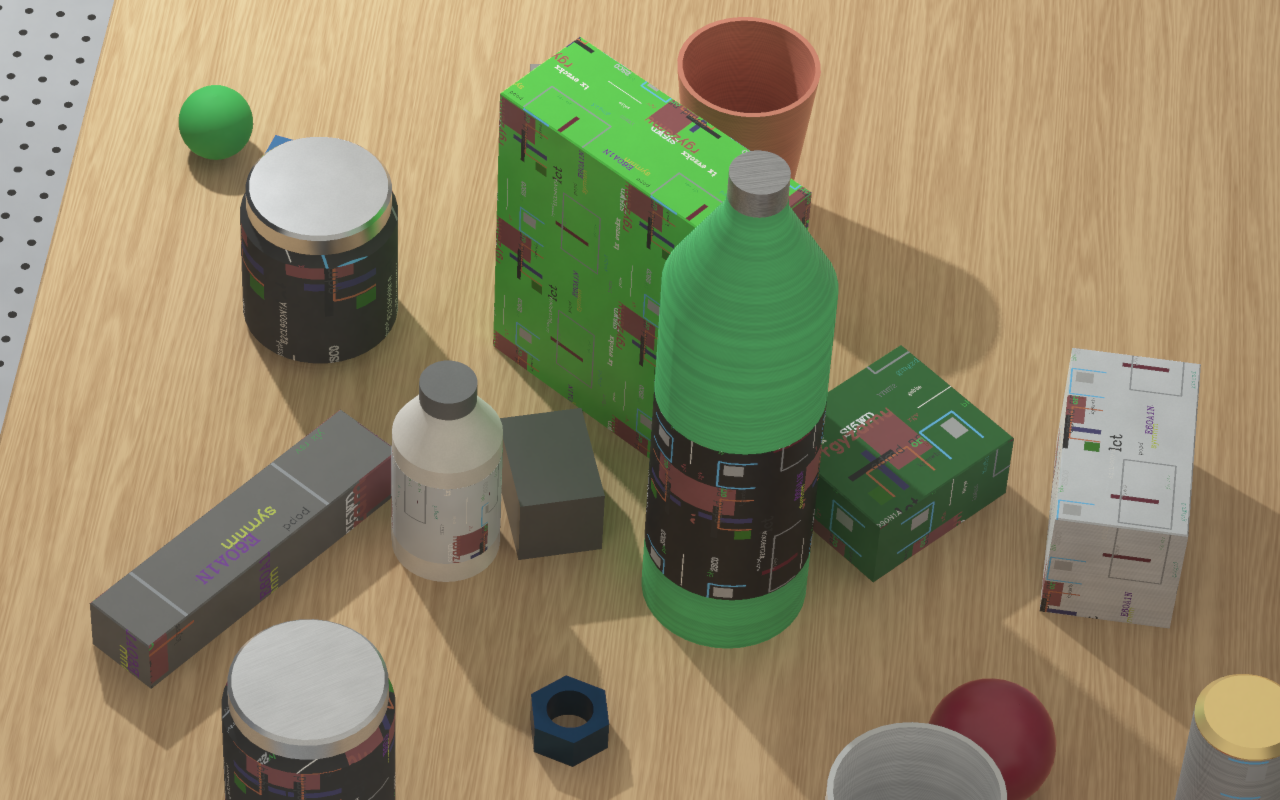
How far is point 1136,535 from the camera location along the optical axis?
2.38 meters

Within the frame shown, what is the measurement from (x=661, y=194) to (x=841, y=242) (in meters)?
0.28

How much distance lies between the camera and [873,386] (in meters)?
2.47

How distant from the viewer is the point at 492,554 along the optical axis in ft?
7.99

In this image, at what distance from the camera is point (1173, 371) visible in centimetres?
244.9

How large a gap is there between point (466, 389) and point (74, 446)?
0.838ft

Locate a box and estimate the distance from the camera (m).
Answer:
[1121,488], 2.391 m

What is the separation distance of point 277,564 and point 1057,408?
17.62 inches

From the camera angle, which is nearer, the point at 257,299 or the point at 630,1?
the point at 257,299

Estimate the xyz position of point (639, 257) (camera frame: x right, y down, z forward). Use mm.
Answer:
(0, -74, 2390)

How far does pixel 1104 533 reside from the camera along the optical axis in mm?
2379

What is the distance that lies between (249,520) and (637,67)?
1.447 ft

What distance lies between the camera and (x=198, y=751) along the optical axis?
2.35 m

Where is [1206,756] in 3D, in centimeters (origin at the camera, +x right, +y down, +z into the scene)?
(27.5, 17.3, 222.2)

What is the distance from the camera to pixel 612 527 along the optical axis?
2.46 metres

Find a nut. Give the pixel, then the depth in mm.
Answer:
(575, 703), 2365 mm

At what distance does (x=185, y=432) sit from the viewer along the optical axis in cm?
249.2

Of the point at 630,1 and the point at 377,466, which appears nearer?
the point at 377,466
